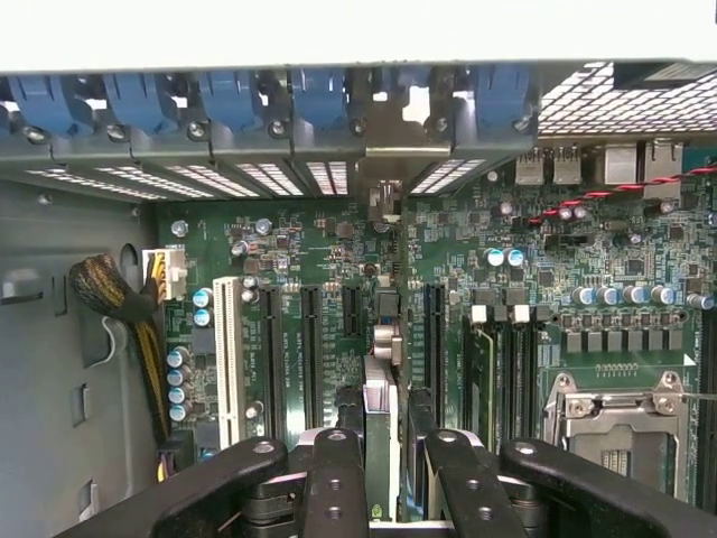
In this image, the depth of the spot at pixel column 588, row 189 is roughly 8.4 in.
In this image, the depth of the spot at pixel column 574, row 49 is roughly 2.7 in.
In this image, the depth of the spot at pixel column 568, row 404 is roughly 8.8 in.
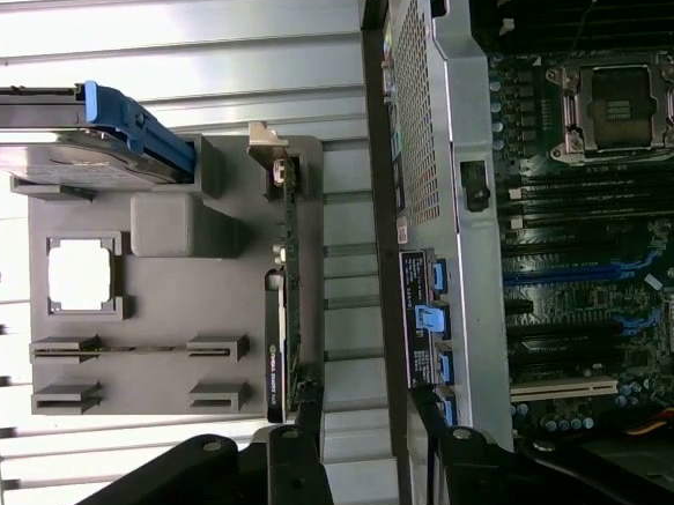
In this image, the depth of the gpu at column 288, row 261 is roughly 10.4 in.
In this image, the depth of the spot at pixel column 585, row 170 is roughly 12.8 in.
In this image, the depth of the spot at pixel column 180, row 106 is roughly 13.6 in.
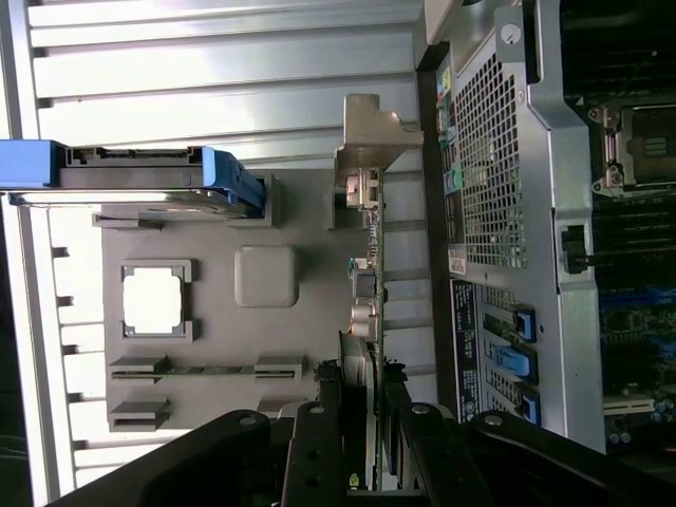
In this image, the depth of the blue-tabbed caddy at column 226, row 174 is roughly 7.1 in.
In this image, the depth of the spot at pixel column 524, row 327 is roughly 7.7 in.
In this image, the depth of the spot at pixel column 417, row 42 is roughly 12.3 in.
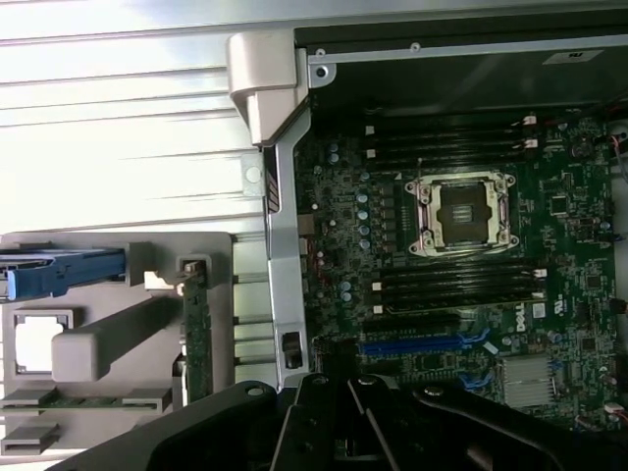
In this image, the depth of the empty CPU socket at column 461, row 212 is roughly 13.7 in.
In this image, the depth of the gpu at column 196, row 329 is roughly 12.1 in.
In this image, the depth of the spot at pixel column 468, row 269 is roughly 13.9 in.
